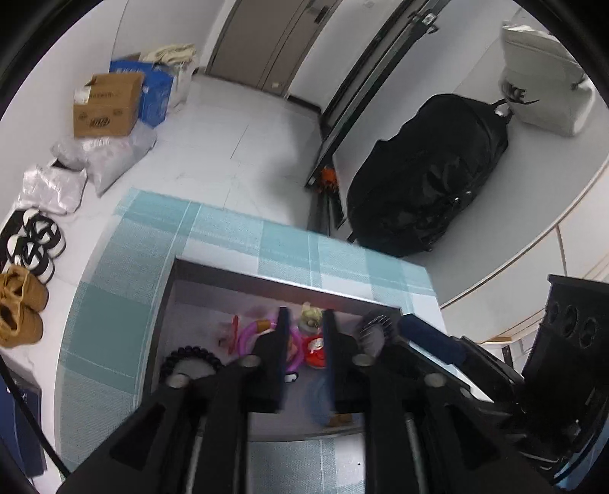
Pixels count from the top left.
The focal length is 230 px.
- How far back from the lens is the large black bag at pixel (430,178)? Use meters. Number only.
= 0.379
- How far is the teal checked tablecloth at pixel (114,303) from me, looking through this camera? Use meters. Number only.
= 0.135
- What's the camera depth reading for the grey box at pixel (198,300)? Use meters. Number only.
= 0.162
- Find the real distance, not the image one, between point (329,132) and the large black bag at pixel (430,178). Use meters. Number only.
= 1.504
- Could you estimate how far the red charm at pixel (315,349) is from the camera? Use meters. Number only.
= 0.173
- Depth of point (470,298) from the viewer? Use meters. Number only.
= 0.434
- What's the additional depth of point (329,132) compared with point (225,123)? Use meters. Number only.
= 0.464
